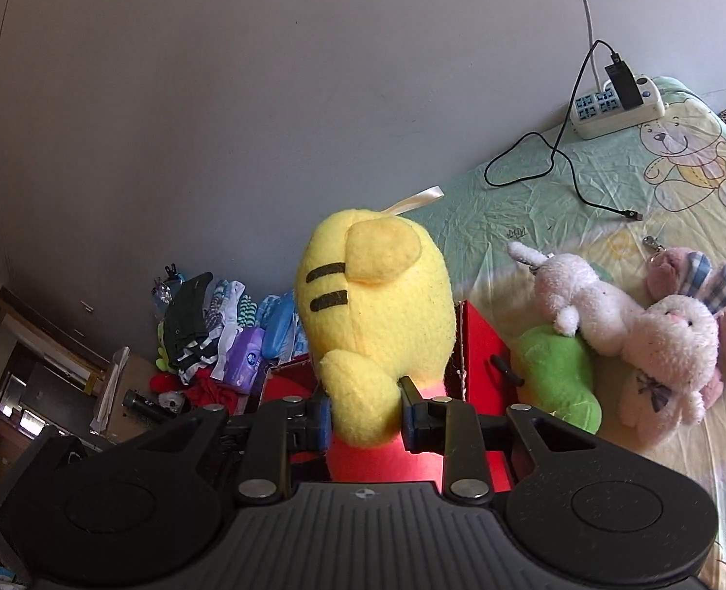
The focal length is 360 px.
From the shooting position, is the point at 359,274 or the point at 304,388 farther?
the point at 304,388

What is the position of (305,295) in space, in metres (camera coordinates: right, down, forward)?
(-0.022, 0.000, 0.137)

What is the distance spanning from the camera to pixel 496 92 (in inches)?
20.30

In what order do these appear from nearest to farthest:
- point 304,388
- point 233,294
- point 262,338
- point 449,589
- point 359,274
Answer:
point 449,589
point 359,274
point 304,388
point 262,338
point 233,294

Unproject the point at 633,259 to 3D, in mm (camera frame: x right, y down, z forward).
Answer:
(303, -40, 323)

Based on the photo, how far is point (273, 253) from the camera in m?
0.937

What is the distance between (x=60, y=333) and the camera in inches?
74.00

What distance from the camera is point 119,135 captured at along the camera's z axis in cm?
67.0

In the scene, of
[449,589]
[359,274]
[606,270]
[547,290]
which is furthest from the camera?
[606,270]

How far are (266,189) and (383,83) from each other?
1.186 ft

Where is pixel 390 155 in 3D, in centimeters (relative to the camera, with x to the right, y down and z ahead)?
(5.2, -26.8, 66.0)

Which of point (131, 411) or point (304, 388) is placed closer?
point (304, 388)

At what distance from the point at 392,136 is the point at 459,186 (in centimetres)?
15.7

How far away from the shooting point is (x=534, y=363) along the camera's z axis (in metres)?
0.279

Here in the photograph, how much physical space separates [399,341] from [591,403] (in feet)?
0.637

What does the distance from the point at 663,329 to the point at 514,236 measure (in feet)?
1.005

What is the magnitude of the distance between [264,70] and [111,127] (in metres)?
0.446

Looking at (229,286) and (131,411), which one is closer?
(229,286)

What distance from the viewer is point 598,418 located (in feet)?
0.718

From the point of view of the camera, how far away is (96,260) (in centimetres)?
111.4

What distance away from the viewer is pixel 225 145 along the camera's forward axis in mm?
685

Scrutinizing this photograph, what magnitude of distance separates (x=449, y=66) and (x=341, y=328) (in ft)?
1.819

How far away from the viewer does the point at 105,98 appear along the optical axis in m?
0.586
